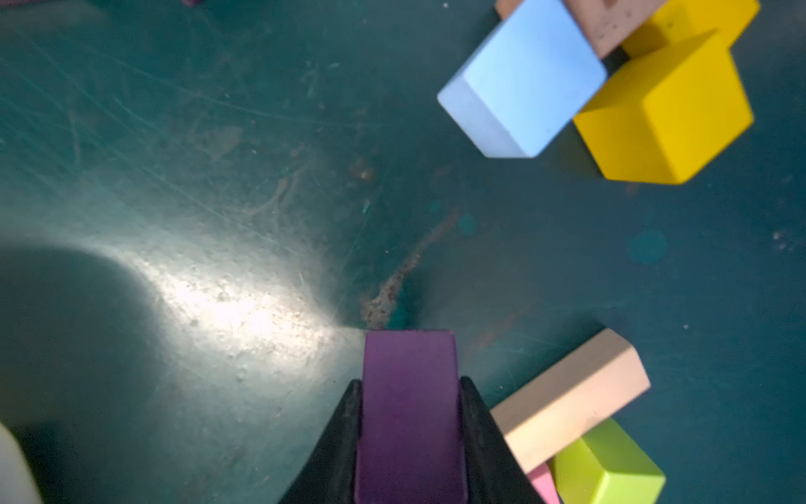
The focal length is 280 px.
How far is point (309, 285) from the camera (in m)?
0.108
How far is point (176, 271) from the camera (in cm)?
10.0
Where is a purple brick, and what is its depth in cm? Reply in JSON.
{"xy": [409, 466], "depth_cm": 7.5}
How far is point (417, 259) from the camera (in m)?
0.112
